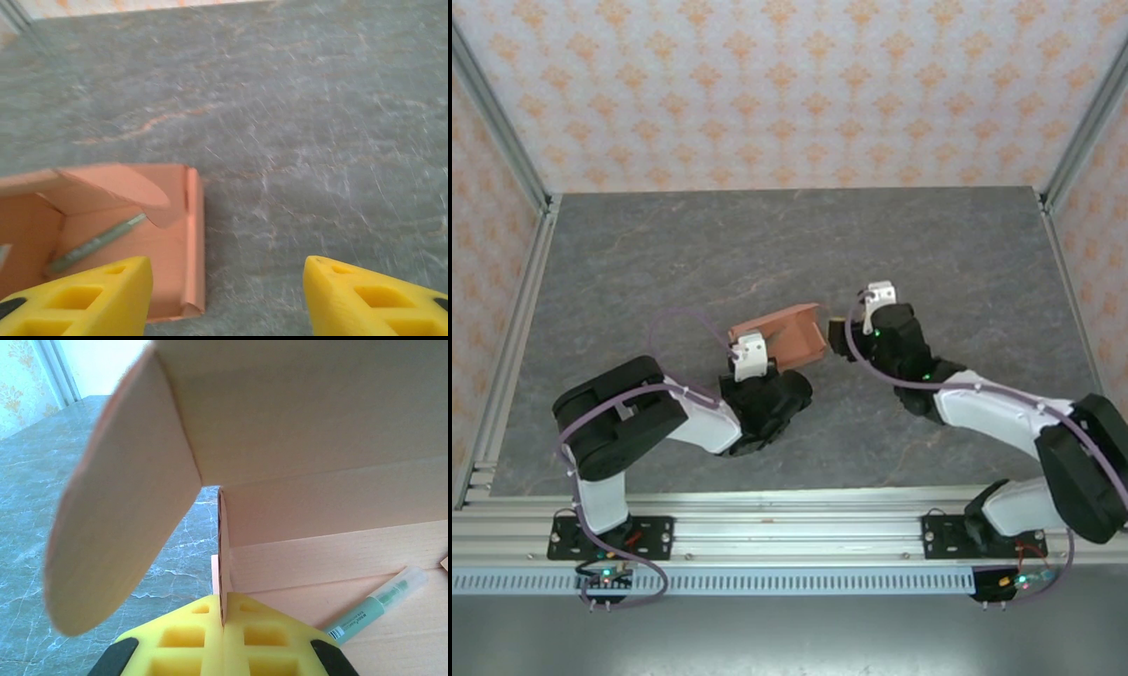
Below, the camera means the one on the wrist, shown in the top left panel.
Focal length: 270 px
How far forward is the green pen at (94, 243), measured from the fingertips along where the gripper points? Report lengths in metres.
approximately 0.120 m
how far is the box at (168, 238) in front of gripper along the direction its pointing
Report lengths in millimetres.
approximately 117 mm
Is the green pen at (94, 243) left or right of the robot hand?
left
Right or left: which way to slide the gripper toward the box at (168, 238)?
left
